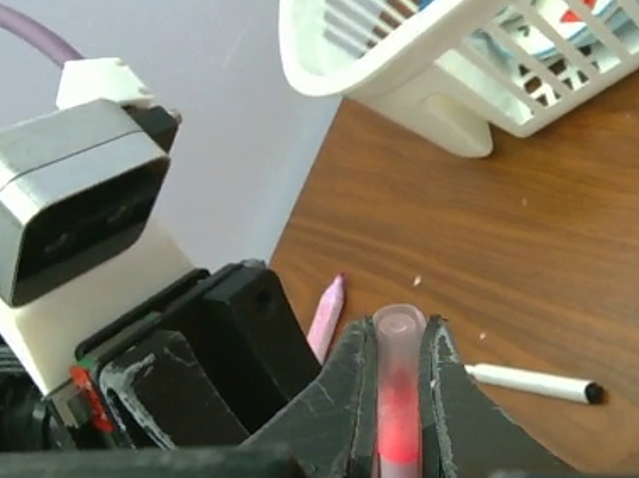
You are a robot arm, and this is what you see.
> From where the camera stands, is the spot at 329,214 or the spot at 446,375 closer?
the spot at 446,375
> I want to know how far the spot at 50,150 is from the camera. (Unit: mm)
161 mm
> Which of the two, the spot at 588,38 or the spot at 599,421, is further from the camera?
the spot at 588,38
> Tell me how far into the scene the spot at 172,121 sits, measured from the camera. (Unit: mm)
186 mm
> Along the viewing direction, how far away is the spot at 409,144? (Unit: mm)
608 mm
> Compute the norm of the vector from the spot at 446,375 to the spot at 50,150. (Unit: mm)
107 mm
